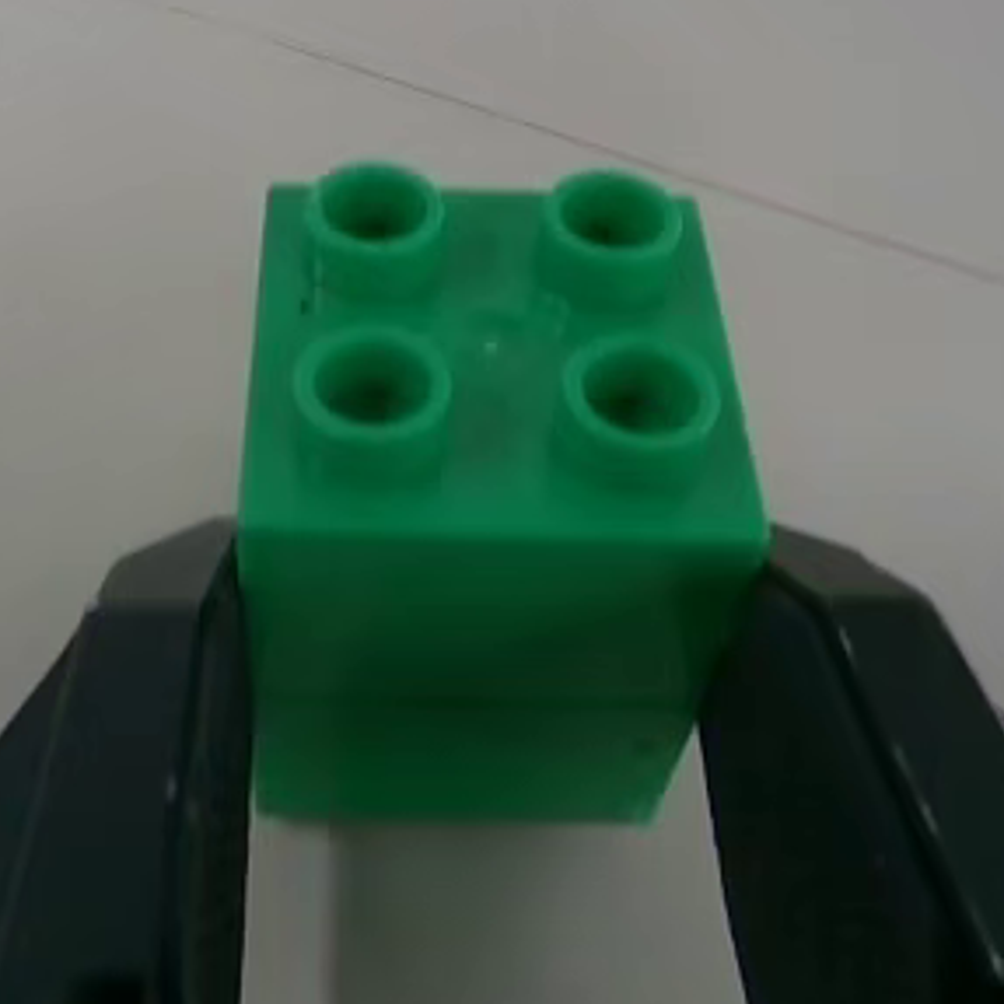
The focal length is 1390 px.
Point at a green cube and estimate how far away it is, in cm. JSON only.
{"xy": [495, 505], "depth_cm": 8.1}
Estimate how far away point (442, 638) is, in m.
0.088
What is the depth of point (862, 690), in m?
0.070
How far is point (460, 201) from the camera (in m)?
0.096
